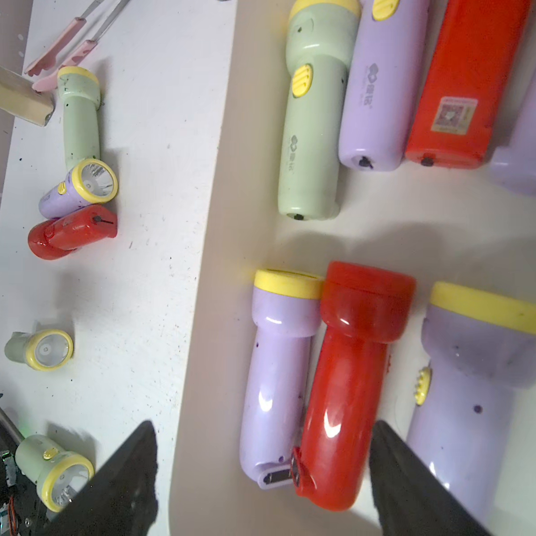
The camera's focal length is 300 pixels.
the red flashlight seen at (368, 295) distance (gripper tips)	0.080 metres
